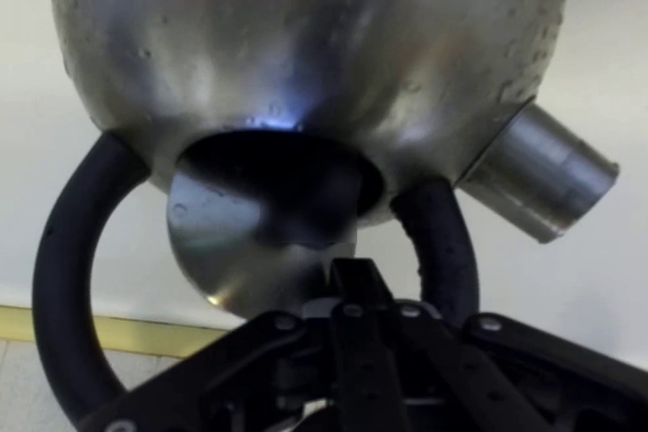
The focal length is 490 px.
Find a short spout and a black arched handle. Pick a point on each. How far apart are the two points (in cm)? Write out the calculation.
Short spout: pixel (540, 172), depth ≈ 14.3 cm
Black arched handle: pixel (62, 298), depth ≈ 13.6 cm
Difference across the image ≈ 14.2 cm
Depth difference = 14.3 − 13.6 = 0.7 cm
Total distance = √(difference across the image² + depth difference²) = √(14.2² + 0.7²) = 14.2 cm
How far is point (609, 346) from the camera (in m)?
0.29
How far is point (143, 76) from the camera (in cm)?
12.4
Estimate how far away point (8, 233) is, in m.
0.33
